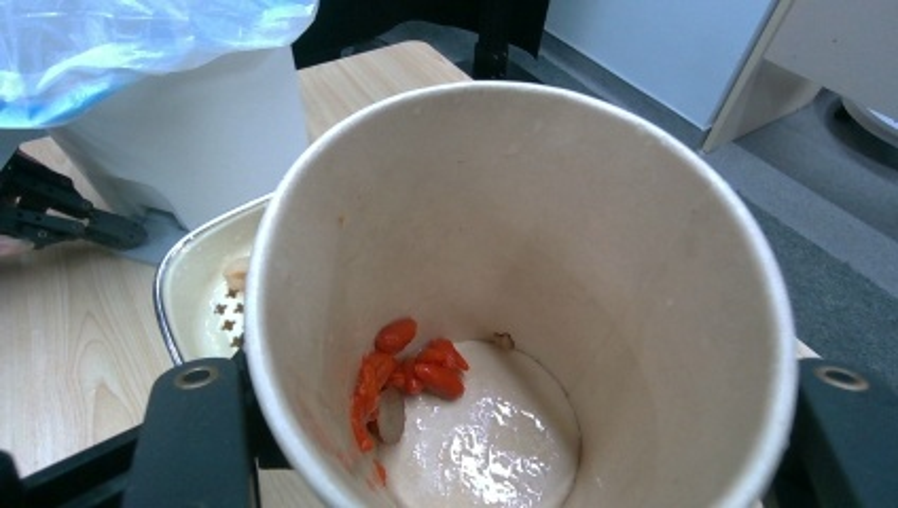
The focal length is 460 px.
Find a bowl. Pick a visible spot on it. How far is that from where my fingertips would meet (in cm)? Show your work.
Where the fingertips would meet: pixel (484, 280), depth ~ 11.2 cm
Bowl: pixel (494, 208), depth ~ 12.2 cm
Forward = object depth - fingertip depth = 12.2 - 11.2 = 1.0 cm
Right of the fingertips ~ 0.4 cm
Down from the fingertips ~ -1.9 cm
Straight-line distance = sqrt(forward**2 + right**2 + down**2) = sqrt(1.0**2 + 0.4**2 + (-1.9)**2) = 2.2 cm
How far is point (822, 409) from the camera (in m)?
0.06
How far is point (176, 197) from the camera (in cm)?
36.8
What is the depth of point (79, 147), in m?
0.33
